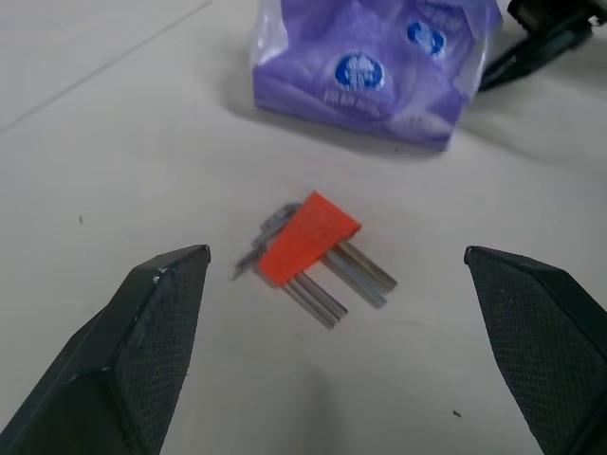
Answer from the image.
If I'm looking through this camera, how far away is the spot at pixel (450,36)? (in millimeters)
Around 202 millimeters.
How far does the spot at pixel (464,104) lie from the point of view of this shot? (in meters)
Around 0.202 meters.
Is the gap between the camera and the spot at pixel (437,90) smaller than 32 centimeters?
Yep.
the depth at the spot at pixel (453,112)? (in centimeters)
Around 20.3 centimeters.
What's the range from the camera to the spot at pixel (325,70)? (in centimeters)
Around 20.7 centimeters.
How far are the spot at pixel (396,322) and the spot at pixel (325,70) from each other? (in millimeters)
Around 140 millimeters.
